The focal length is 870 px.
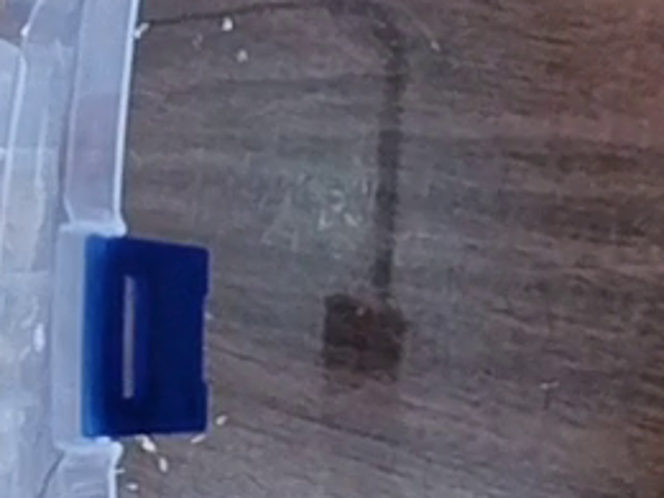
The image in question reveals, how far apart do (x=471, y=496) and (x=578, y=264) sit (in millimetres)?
35

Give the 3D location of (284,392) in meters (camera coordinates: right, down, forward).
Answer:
(-0.007, 0.021, 0.130)

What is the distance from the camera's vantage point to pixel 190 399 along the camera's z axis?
0.114 meters

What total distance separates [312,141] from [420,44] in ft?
0.073

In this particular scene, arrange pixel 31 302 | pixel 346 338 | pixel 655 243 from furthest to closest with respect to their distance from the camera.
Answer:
1. pixel 31 302
2. pixel 346 338
3. pixel 655 243

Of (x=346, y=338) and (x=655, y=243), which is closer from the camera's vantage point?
(x=655, y=243)

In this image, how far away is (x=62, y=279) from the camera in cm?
10.6

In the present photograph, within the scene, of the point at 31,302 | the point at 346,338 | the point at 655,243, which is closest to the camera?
the point at 655,243

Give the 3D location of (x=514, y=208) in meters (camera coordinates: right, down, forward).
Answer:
(0.025, -0.006, 0.115)

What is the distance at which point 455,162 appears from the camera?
0.121m

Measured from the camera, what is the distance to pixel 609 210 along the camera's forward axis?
4.27 inches

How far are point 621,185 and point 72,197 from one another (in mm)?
71

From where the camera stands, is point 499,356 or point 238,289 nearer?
point 499,356

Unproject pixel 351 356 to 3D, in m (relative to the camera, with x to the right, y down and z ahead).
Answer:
(0.003, 0.015, 0.125)

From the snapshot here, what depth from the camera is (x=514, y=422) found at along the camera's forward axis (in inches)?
4.37

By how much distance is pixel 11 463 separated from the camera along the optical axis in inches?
6.06

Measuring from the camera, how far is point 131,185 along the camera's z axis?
15.4 cm

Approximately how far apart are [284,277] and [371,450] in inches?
1.18

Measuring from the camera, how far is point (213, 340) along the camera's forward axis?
139 mm

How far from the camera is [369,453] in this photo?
0.122 meters

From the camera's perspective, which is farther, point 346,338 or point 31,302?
point 31,302

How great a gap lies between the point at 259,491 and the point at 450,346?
0.128 feet
